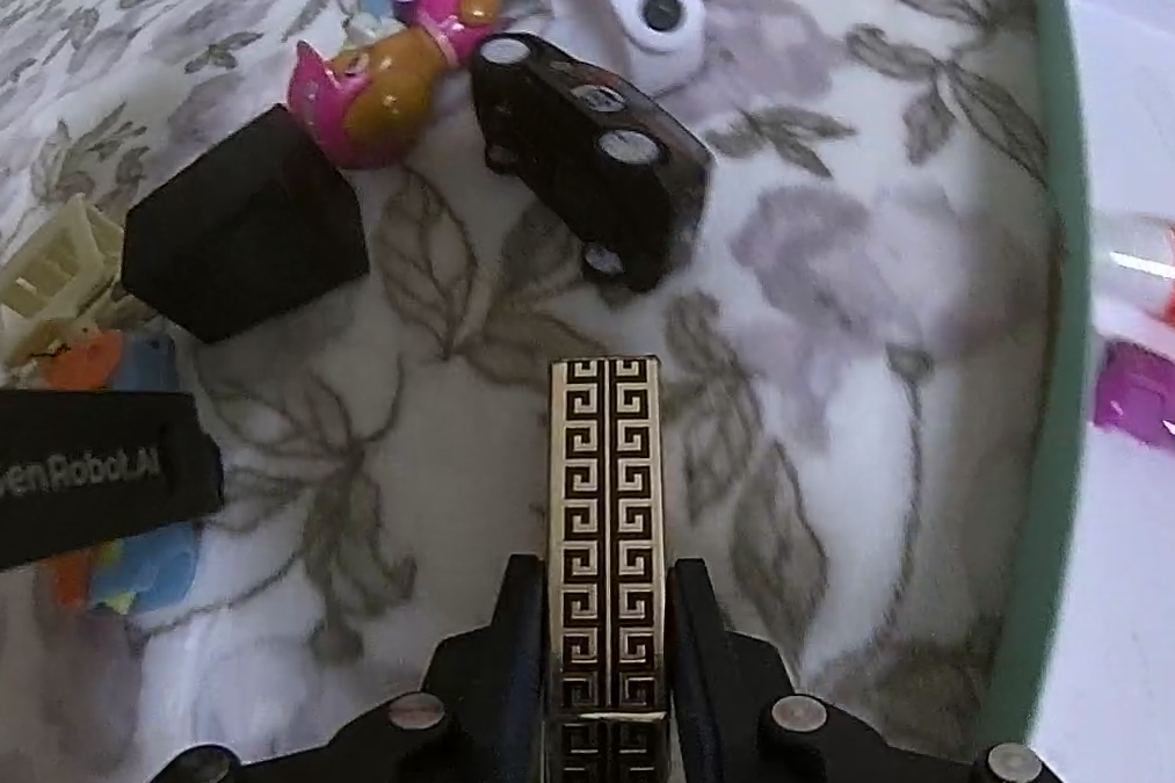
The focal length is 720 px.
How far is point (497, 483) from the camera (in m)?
0.142
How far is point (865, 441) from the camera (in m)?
0.132
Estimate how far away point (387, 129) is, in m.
0.155
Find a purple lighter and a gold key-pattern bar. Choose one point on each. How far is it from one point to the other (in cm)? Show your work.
Purple lighter: pixel (1174, 407), depth ≈ 10.8 cm
Gold key-pattern bar: pixel (607, 680), depth ≈ 10.5 cm
Offset across the image ≈ 12.1 cm
Depth offset = 10.8 - 10.5 = 0.3 cm
Straight-line distance = √(offset across the image² + depth offset²) = √(12.1² + 0.3²) = 12.1 cm
